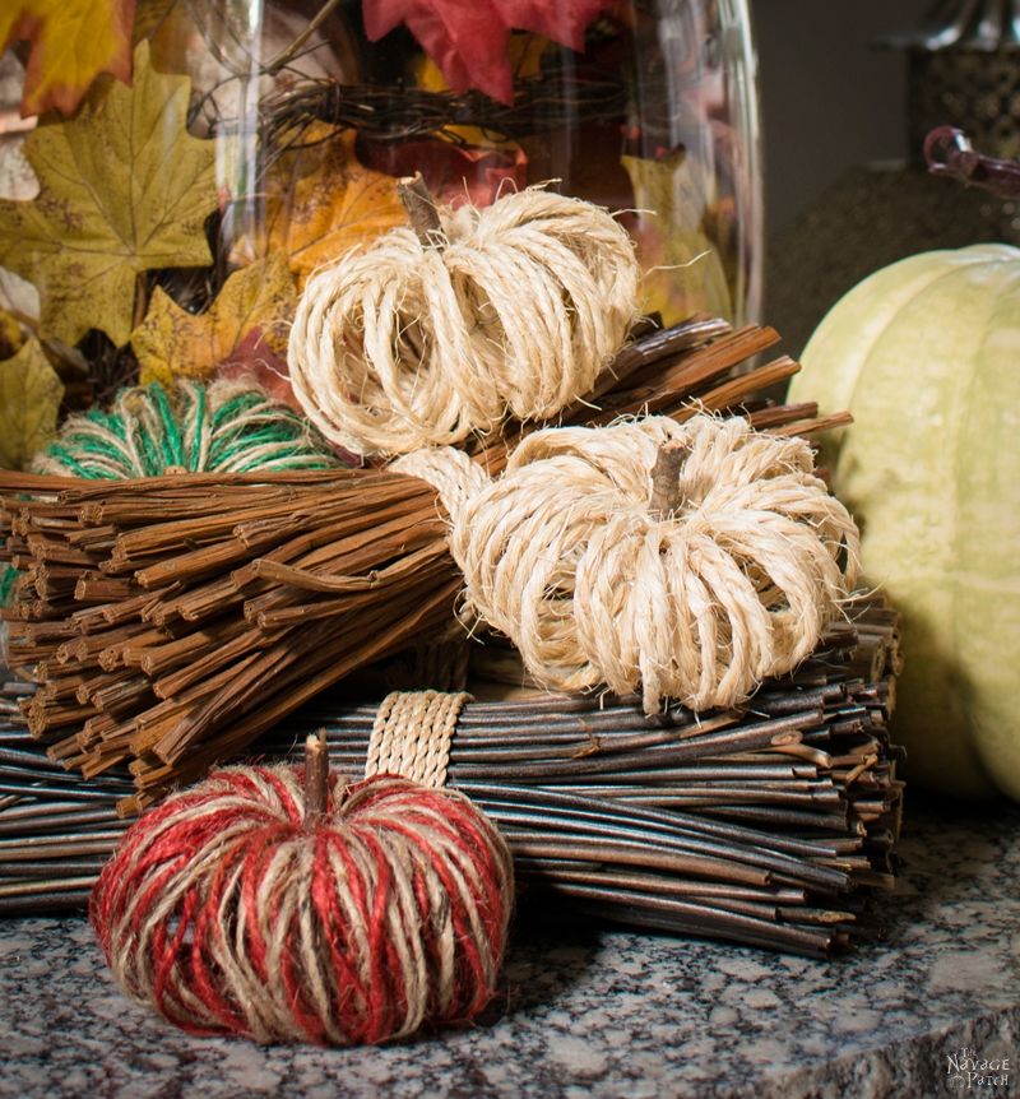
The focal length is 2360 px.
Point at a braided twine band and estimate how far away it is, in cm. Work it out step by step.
Location: (415, 736)
Opposite edges: (369, 778), (458, 691)
Apparent span = √((458 - 369)² + (778 - 691)²) = 124 px
Physical span ≈ 3.1 cm
Depth = focal length · physical span / apparent span = 2360 · 3.1 / 124 = 59.0 cm
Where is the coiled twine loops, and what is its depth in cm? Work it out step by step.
Location: (306, 908)
Opposite edges: (92, 908), (509, 908)
Apparent span = 509 - 92 = 417 px
Physical span ≈ 9.2 cm
Depth = focal length · physical span / apparent span = 2360 · 9.2 / 417 = 52.1 cm
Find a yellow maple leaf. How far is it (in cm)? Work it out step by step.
Location: (676, 240)
Opposite edges: (657, 161), (692, 312)
Apparent span = √((692 - 657)² + (312 - 161)²) = 155 px
Physical span ≈ 4.5 cm
Depth = focal length · physical span / apparent span = 2360 · 4.5 / 155 = 68.5 cm
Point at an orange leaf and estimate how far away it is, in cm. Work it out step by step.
Location: (321, 203)
Opposite edges: (236, 262), (369, 168)
Apparent span = √((369 - 236)² + (262 - 168)²) = 163 px
Physical span ≈ 4.5 cm
Depth = focal length · physical span / apparent span = 2360 · 4.5 / 163 = 65.2 cm
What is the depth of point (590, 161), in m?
0.664
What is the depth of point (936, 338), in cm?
66.2
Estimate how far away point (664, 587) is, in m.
0.549
